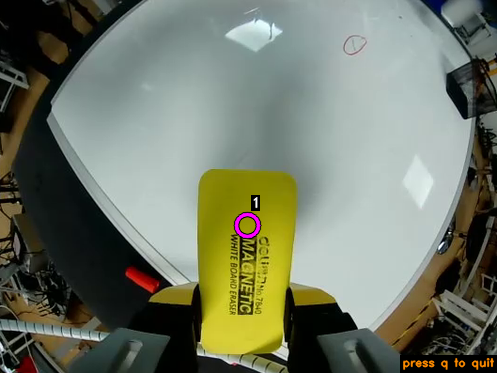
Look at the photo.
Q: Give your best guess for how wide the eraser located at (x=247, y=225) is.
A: 43 millimetres
